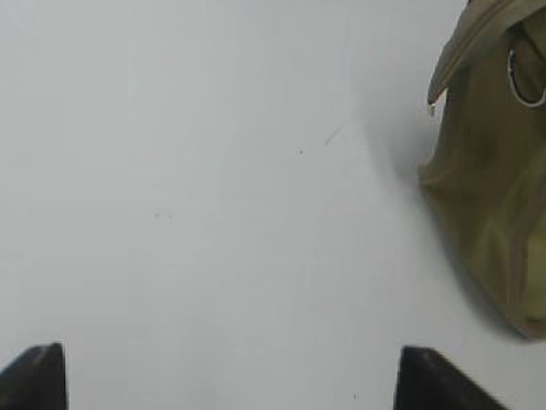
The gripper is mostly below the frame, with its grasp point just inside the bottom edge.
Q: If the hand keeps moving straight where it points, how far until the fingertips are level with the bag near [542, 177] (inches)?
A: approx. 9.4 inches
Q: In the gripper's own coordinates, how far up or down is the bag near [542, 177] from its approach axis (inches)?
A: down 1.5 inches
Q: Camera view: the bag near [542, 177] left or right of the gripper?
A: right
